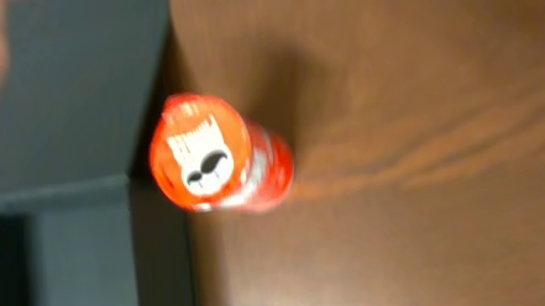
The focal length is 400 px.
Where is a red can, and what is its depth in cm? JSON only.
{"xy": [221, 165], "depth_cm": 25.5}
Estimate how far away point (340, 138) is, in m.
0.332
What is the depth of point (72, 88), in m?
0.390
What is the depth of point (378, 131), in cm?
32.4
